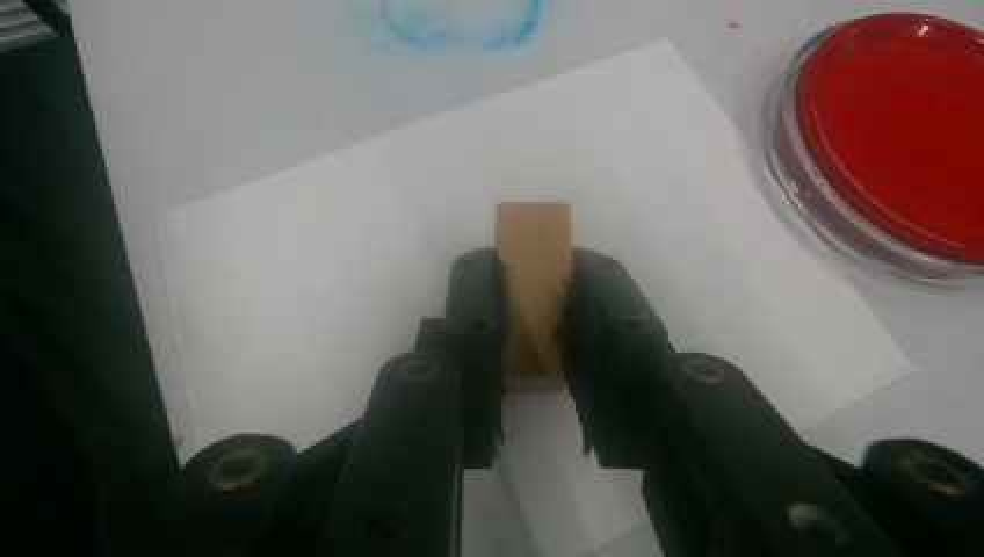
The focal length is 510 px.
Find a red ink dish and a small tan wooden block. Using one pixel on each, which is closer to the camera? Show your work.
Red ink dish: pixel (876, 107), depth ≈ 13.1 cm
Small tan wooden block: pixel (534, 247), depth ≈ 10.0 cm
Compare the depths: 10.0 < 13.1
Closer: small tan wooden block
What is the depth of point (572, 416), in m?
0.11
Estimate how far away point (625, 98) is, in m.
0.14
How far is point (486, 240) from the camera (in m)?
0.12
